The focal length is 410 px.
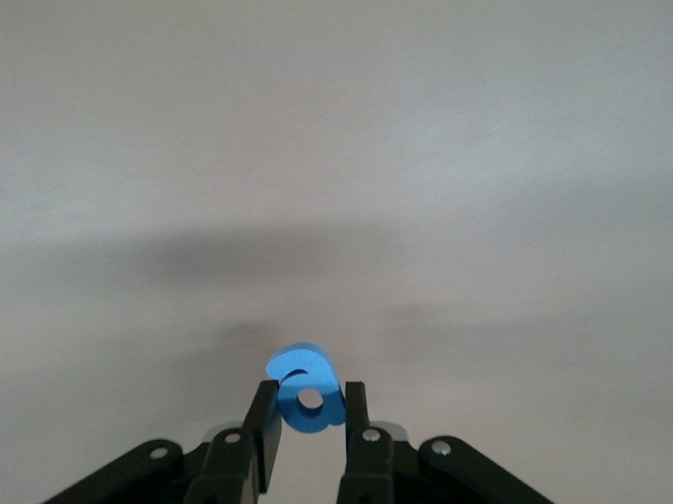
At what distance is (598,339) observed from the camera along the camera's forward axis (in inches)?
9.01

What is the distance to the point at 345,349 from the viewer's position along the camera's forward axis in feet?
0.760

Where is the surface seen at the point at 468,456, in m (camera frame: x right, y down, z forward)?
(0.034, 0.053, 0.105)

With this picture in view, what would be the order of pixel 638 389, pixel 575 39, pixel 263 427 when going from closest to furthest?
pixel 263 427
pixel 575 39
pixel 638 389

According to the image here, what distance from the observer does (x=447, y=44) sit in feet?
0.698

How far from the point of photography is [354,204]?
223mm

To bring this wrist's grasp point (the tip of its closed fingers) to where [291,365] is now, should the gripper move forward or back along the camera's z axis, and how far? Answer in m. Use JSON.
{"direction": "back", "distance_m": 0.021}

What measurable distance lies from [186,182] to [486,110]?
0.546 ft

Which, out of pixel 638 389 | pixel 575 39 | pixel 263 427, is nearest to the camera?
pixel 263 427

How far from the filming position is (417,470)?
0.108 metres

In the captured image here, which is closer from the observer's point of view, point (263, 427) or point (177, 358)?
point (263, 427)

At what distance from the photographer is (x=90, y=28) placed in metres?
0.214

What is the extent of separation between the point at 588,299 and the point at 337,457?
0.170m

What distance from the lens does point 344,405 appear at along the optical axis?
0.145 m

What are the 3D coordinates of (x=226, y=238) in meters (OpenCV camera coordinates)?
(-0.062, -0.008, 0.226)

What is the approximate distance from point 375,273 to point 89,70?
189 mm

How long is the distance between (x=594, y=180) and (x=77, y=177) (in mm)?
284

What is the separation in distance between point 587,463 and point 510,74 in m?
0.227

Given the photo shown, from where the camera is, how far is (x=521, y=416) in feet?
0.770

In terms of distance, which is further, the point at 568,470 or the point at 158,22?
the point at 568,470

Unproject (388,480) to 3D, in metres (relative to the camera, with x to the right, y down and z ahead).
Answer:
(0.011, 0.051, 0.091)

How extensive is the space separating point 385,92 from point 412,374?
0.515 feet

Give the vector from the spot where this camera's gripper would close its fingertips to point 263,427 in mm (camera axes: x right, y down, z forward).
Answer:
(-13, -5, -38)

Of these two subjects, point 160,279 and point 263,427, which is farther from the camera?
point 160,279

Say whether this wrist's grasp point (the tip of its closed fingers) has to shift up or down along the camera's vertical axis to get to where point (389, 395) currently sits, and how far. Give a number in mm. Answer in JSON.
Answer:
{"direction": "down", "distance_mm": 22}

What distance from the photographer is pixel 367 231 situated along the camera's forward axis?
224mm

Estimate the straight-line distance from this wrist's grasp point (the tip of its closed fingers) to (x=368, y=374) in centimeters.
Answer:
7.5
